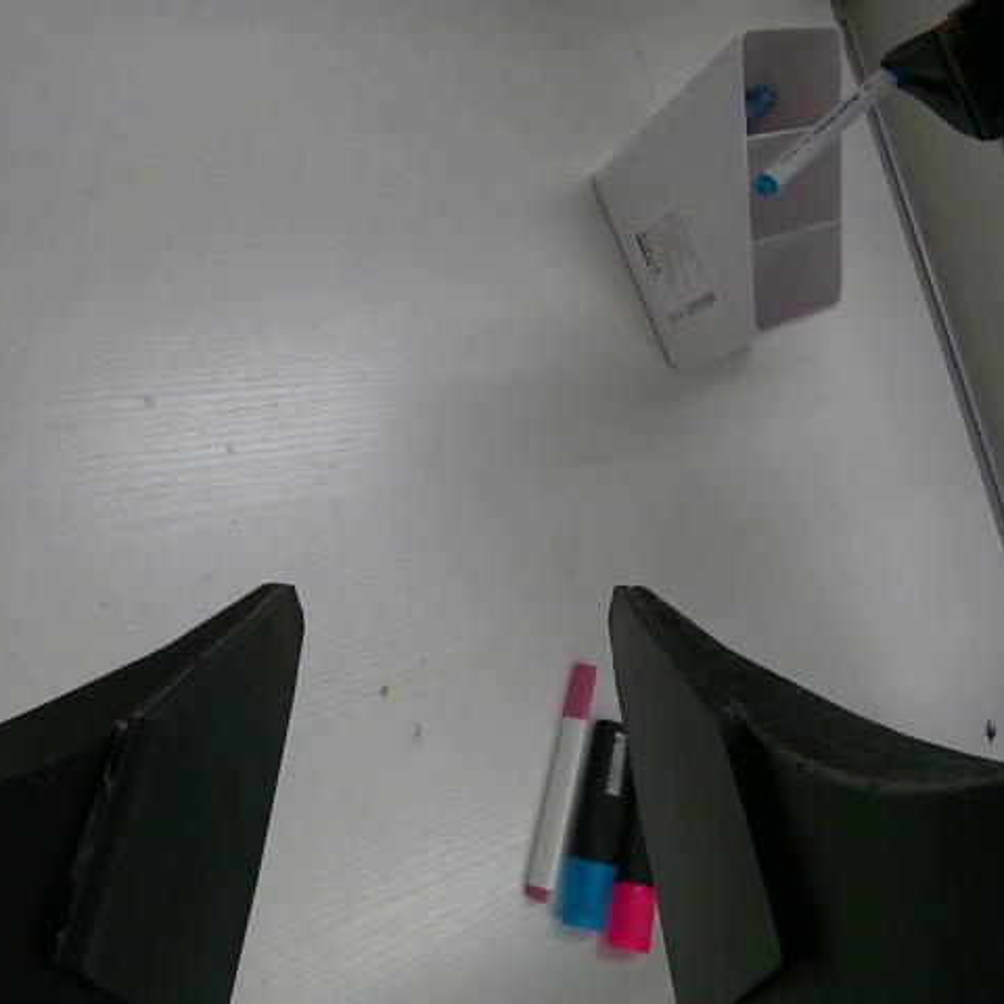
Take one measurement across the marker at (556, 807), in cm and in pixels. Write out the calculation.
Actual span ~ 12.1 cm
Opposite edges: (537, 899), (588, 666)
Span in pixels = sqrt((588 - 537)**2 + (899 - 666)**2) = 239 px
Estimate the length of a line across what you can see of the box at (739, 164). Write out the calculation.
Actual span ~ 15.3 cm
Opposite edges: (701, 73), (804, 316)
Span in pixels = sqrt((804 - 701)**2 + (316 - 73)**2) = 264 px
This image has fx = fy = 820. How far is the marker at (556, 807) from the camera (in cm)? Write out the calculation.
Distance = focal length * actual span / span in pixels = 820 * 12.1 / 239 = 41.5 cm
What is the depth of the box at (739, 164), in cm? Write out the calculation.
Distance = focal length * actual span / span in pixels = 820 * 15.3 / 264 = 47.5 cm
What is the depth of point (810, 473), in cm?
57.8
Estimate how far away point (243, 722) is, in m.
0.114
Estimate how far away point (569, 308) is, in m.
0.498
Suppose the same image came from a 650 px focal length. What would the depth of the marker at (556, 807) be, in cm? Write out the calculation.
Distance = focal length * actual span / span in pixels = 650 * 12.1 / 239 = 32.9 cm
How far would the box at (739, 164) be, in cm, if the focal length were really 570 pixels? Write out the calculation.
Distance = focal length * actual span / span in pixels = 570 * 15.3 / 264 = 33.0 cm
